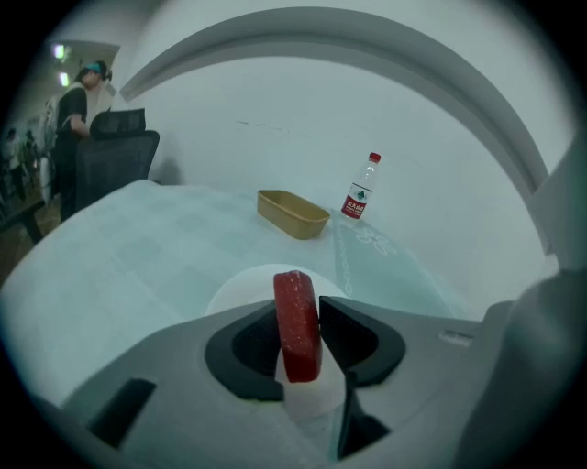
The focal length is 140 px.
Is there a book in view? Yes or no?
no
What's the camera's distance to the surface at (286, 199) in millimeters?
around 383 mm
Find which of the surface at (334, 267) and the small white plate lies farther from the camera.
the surface at (334, 267)
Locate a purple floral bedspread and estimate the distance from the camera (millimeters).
not in the image
